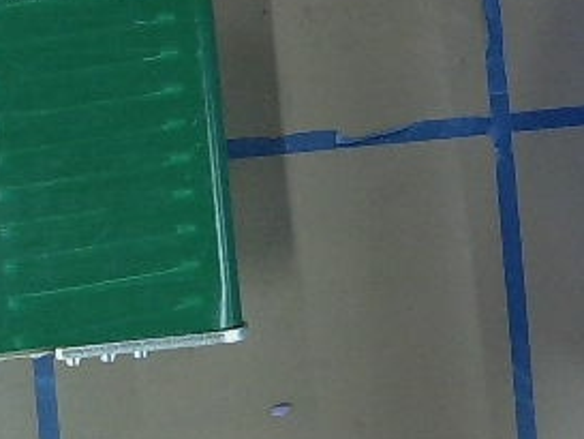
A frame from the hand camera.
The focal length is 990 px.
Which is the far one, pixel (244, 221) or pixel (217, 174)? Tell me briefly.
Pixel (244, 221), it's more distant.
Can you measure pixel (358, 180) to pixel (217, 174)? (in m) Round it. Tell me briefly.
I get 0.10 m.
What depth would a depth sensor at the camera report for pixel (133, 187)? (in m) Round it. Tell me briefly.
That's 0.41 m.
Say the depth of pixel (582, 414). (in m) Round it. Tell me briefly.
That's 0.53 m.
